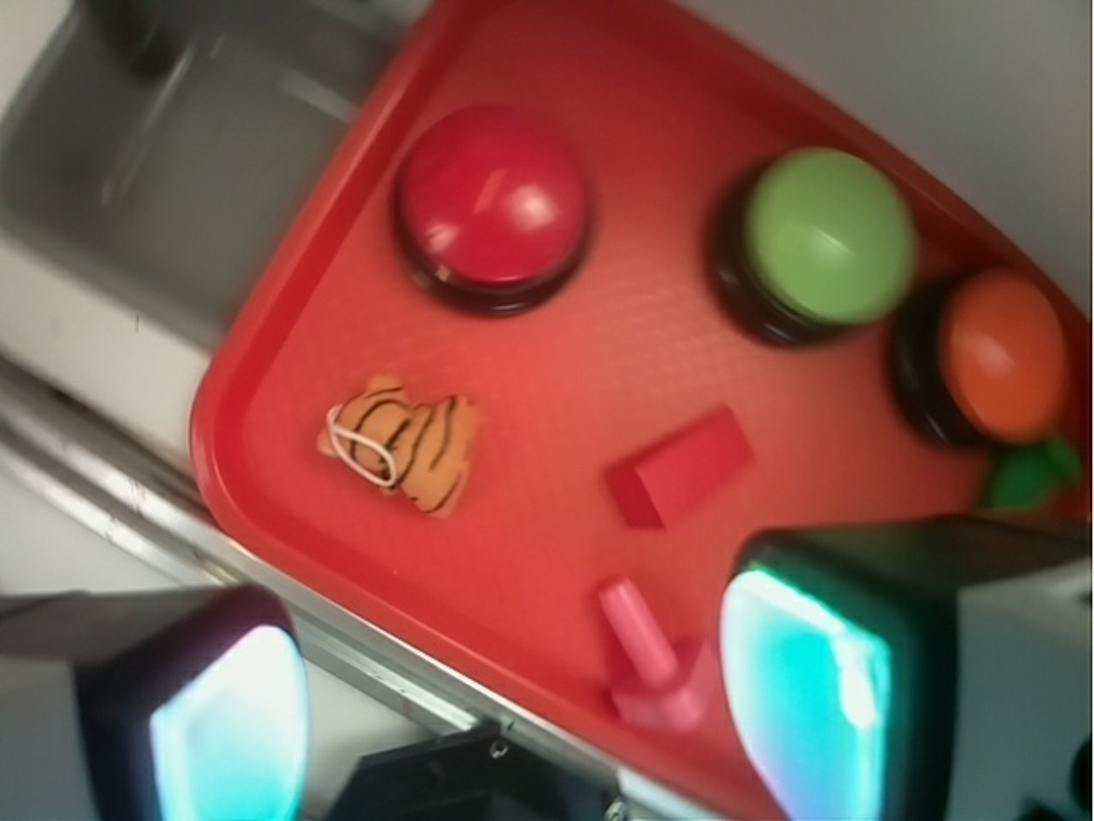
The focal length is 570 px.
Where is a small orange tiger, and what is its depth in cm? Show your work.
Location: (412, 448)
Opposite edges: (344, 404), (468, 466)
Size in the image = sqrt((468 - 344)**2 + (466 - 404)**2) = 139 px
Real size ~ 5.2 cm
Depth = focal length * real size / size in the image = 570 * 5.2 / 139 = 21.3 cm
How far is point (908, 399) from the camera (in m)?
0.255
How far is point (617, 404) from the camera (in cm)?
25.2
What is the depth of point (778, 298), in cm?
23.1
